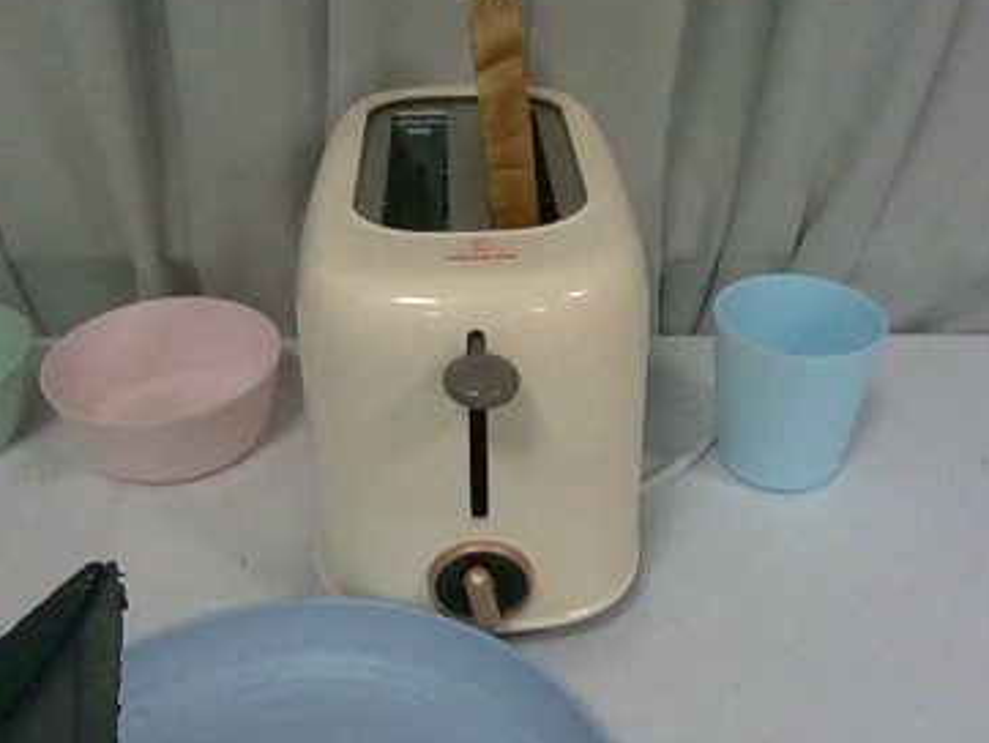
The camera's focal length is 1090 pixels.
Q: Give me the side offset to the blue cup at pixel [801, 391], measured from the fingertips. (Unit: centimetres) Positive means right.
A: 15.0
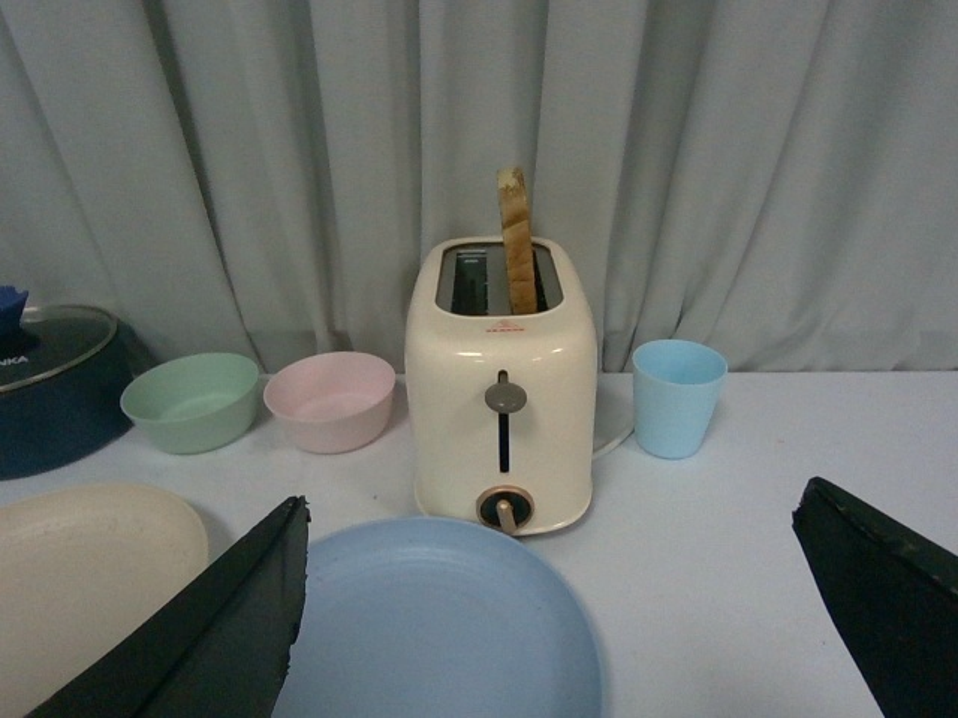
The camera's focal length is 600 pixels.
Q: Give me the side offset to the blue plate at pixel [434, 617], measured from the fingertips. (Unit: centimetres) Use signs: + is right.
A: -3.7
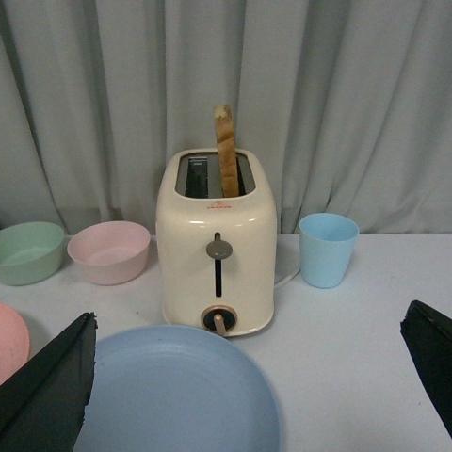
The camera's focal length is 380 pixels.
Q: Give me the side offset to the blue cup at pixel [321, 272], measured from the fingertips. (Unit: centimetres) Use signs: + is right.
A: 14.6
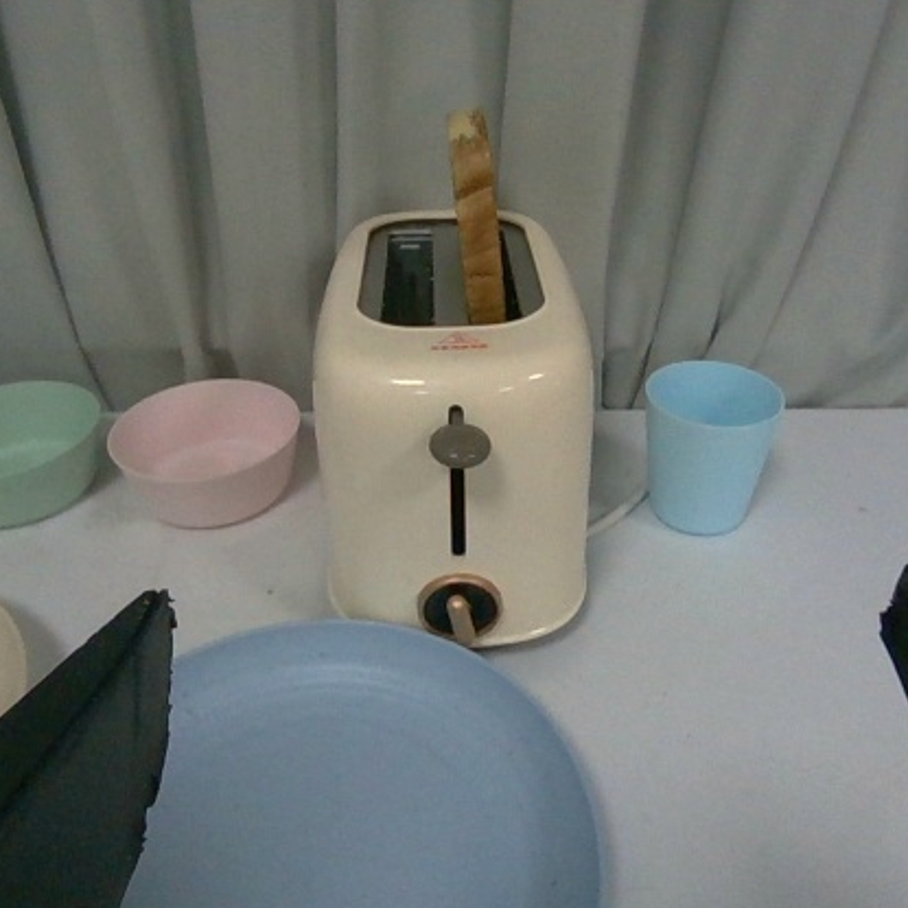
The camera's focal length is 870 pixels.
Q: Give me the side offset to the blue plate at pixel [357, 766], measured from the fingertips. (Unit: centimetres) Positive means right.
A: -3.7
